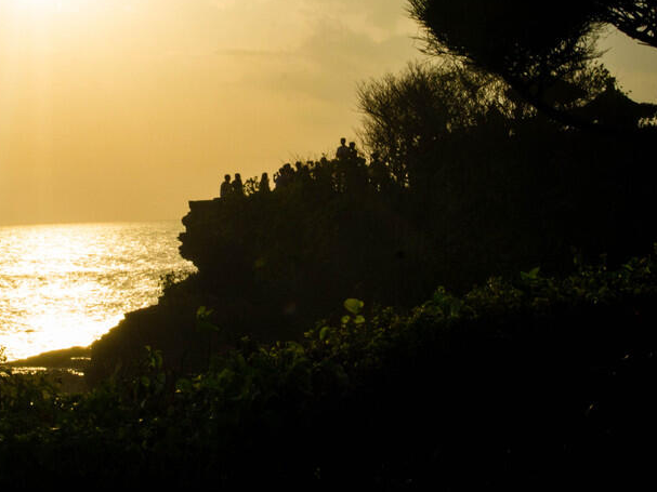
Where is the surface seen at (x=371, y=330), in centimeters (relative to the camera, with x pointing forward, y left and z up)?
(671, -33, -67)

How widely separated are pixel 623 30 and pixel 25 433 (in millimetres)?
20091

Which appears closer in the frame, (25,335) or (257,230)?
(257,230)

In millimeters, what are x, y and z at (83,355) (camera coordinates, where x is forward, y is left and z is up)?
(33100, 10165, -4583)

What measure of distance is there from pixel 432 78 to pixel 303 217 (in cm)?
1226

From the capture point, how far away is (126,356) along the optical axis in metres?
25.6

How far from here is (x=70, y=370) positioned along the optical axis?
2858cm

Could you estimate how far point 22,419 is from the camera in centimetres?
450

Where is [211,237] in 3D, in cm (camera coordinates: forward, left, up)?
(2814, 409, 29)

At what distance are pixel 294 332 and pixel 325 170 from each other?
6.24m

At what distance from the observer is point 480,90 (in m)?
27.8

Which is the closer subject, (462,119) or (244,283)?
(244,283)

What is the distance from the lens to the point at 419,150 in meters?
27.7

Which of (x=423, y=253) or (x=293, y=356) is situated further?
(x=423, y=253)

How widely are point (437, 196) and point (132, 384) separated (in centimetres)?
2021

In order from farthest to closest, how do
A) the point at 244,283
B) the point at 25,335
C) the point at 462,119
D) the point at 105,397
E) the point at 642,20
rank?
the point at 25,335, the point at 462,119, the point at 244,283, the point at 642,20, the point at 105,397

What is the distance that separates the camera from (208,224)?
2839 centimetres

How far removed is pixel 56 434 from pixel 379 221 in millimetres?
21578

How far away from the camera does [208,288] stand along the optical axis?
1080 inches

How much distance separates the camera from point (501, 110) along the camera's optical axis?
1189 inches

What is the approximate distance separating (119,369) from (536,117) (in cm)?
2167

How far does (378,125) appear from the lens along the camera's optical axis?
36.8 meters

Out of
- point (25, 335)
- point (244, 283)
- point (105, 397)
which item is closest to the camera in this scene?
point (105, 397)
